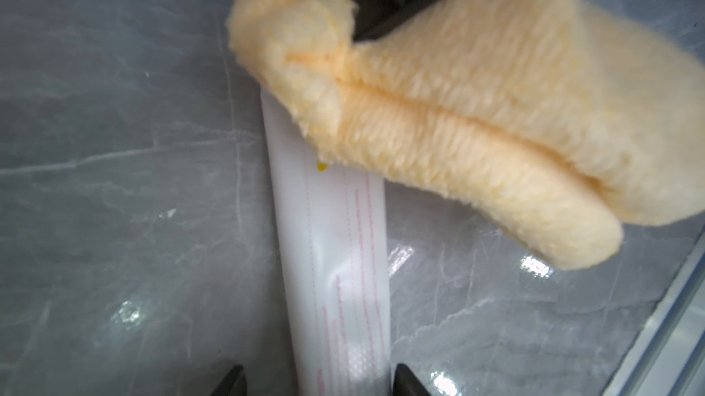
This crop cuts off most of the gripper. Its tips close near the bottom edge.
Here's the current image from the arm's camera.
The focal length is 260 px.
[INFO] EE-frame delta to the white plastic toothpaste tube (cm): right 0.3, then up 4.4, then forward 1.9
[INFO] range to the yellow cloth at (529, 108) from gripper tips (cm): 9.5
